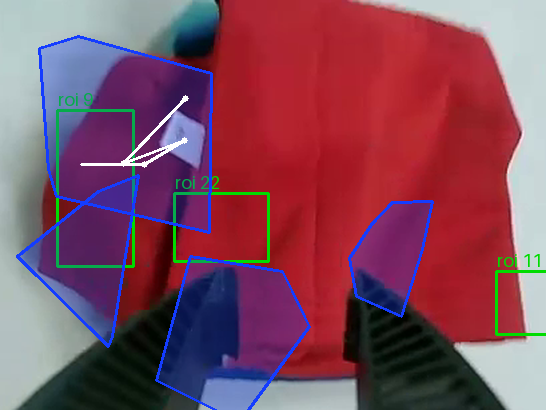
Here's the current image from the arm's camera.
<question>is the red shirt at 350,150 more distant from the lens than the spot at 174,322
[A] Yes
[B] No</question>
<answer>A</answer>
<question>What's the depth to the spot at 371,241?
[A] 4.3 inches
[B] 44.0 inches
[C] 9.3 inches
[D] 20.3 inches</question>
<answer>C</answer>
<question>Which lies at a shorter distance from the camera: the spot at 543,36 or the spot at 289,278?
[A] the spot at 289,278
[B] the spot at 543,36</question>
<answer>A</answer>
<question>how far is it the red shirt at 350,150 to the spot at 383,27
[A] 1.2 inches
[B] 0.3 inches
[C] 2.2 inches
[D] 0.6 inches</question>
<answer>C</answer>
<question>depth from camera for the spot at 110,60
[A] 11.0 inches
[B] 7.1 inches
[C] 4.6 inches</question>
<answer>A</answer>
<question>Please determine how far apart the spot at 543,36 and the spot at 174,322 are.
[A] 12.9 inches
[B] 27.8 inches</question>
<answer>A</answer>
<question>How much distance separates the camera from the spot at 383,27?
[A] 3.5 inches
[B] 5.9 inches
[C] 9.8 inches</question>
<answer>C</answer>
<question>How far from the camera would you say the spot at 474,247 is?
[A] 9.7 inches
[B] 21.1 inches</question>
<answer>A</answer>
